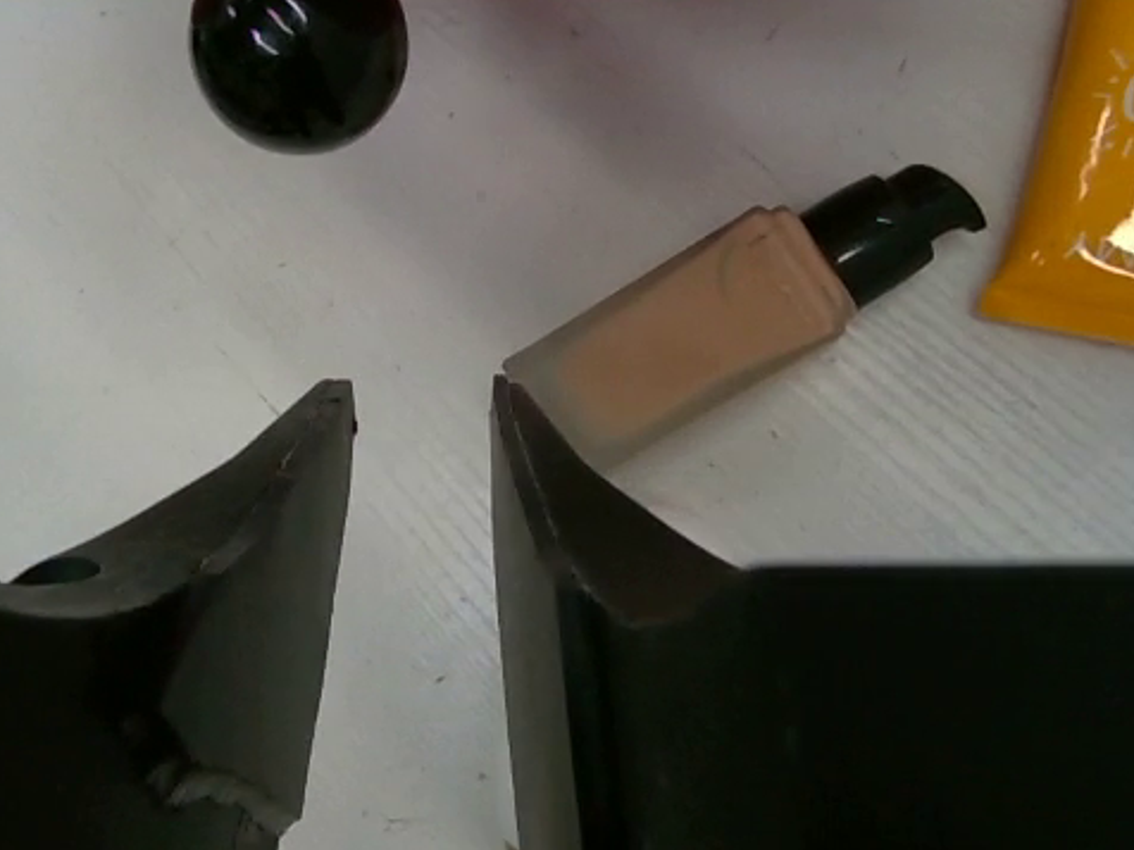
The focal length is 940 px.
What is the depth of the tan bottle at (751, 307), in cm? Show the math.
Real span ≈ 3.1 cm
Edges: (709, 236), (786, 365)
Apparent span = √((786 − 709)² + (365 − 236)²) = 150 px
Distance = focal length × real span / apparent span = 940 × 3.1 / 150 = 19.4 cm
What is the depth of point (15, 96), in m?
0.298
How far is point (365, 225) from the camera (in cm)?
25.3
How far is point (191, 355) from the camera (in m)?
0.266
